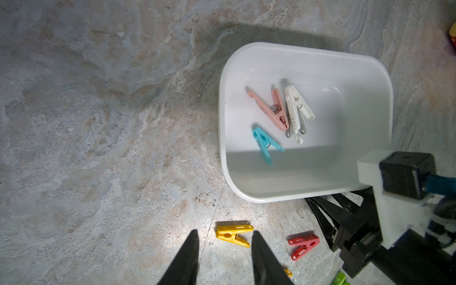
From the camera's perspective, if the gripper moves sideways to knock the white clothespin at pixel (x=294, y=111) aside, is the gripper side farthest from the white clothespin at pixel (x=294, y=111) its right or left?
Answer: left
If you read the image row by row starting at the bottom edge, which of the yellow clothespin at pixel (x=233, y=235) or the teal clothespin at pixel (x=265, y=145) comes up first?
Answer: the yellow clothespin
